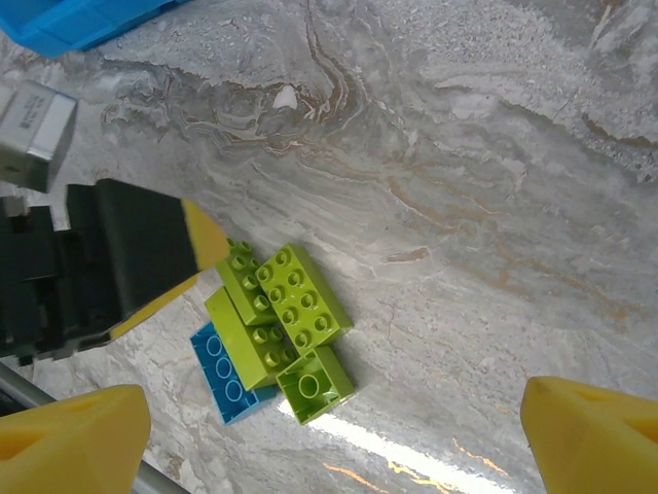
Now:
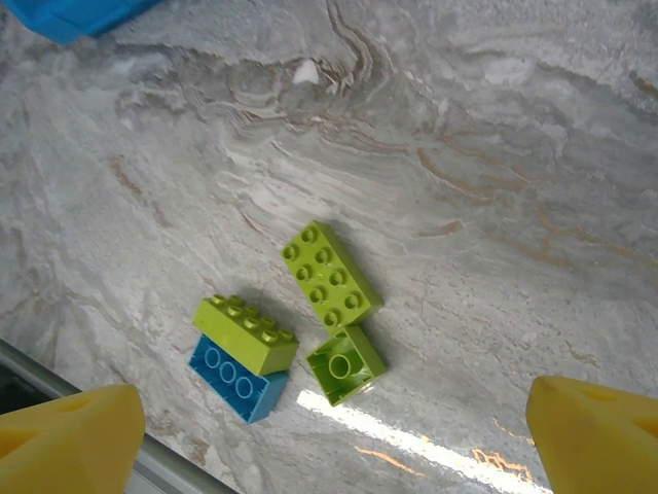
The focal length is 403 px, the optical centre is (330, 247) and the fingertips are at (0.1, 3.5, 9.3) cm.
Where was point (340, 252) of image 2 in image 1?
[313, 275]
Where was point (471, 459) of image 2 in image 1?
[431, 478]
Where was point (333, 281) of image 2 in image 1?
[304, 303]
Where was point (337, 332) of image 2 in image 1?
[307, 353]
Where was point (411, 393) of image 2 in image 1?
[377, 413]
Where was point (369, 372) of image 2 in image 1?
[336, 392]
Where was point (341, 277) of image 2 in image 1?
[312, 299]
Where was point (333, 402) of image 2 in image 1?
[302, 421]
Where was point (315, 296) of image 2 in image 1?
[287, 317]
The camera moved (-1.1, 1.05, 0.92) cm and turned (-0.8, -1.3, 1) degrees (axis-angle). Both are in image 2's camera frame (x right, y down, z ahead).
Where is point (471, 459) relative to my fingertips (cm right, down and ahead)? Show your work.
In image 1: (431, 478)
Lens distortion: small
With the camera's turn undone = (431, 478) rotated by (0.8, 1.3, -1) degrees = (444, 470)
Disparity in x = 444 - 471 = -27 px
Pixels from centre = 444 - 330 = 114 px
Depth = (focal length * move right - pixels from centre * move ahead) / disparity = (403 * (-1.1) - 114 * 0.92) / (-27) = (-443.3 - 104.88) / (-27) = -548.18 / (-27) = 20.3 cm
Right of the camera ~ 7.2 cm
Down from the camera ~ 10.8 cm
Offset = (right, down, depth) - fingertips = (7.2, 10.8, 20.3) - (0.1, 3.5, 9.3) = (7.1, 7.3, 11.0) cm
If I closed now, would that point be between the fingertips? no
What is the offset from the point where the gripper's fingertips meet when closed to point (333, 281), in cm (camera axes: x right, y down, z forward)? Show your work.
In image 1: (304, 303)
Lens distortion: small
With the camera's turn undone = (304, 303) rotated by (0.8, 1.3, -1) degrees = (314, 298)
Disparity in x = 314 - 333 = -19 px
Pixels from centre = 314 - 330 = -16 px
Depth = (focal length * move right - pixels from centre * move ahead) / disparity = (403 * (-1.1) - (-16) * 0.92) / (-19) = (-443.3 - (-14.72)) / (-19) = -428.58 / (-19) = 22.6 cm
Right of the camera = (x - centre x) * depth / focal length = (333 - 330) * 22.6 / 403 = 0.2 cm
Down from the camera = (y - centre y) * depth / focal length = (281 - 247) * 22.6 / 403 = 1.9 cm
Offset = (right, down, depth) - fingertips = (0.2, 1.9, 22.6) - (0.1, 3.5, 9.3) = (0.1, -1.6, 13.3) cm
If I closed now, would that point be between the fingertips? no
